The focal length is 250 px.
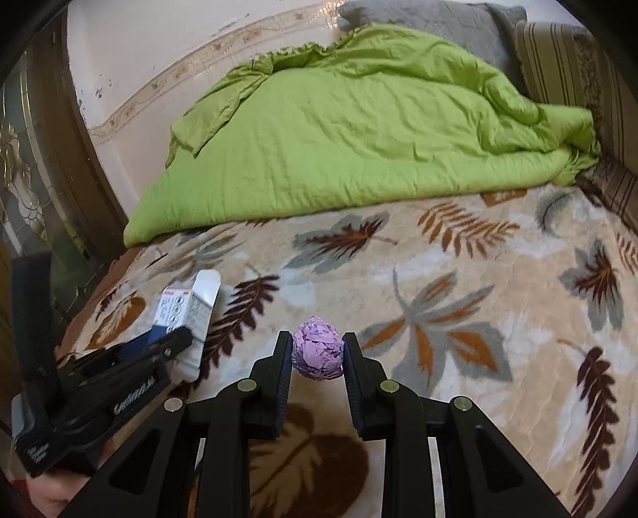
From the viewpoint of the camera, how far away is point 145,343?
0.568 ft

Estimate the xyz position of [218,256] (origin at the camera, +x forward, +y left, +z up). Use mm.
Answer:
(396, 165, 33)

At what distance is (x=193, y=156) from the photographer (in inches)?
18.30

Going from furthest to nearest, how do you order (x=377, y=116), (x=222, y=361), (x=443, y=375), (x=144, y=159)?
(x=144, y=159) > (x=377, y=116) > (x=222, y=361) > (x=443, y=375)

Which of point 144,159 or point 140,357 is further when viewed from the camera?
point 144,159

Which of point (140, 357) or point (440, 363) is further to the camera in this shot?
point (440, 363)

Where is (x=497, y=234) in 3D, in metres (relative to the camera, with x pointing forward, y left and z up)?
(0.252, -0.239, 0.053)

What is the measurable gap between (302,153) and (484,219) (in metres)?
0.333

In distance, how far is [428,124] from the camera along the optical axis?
0.398 m

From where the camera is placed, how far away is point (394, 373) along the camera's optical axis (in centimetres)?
17.6

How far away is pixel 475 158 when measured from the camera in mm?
354

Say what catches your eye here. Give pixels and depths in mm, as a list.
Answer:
- crumpled purple paper ball (318, 348): 108 mm

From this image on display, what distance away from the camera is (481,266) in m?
0.228

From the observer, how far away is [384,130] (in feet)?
1.321

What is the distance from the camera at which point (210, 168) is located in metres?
0.452

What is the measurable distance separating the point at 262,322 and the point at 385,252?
0.552ft

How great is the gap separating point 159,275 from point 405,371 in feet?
1.407

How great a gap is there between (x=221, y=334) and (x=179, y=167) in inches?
17.50
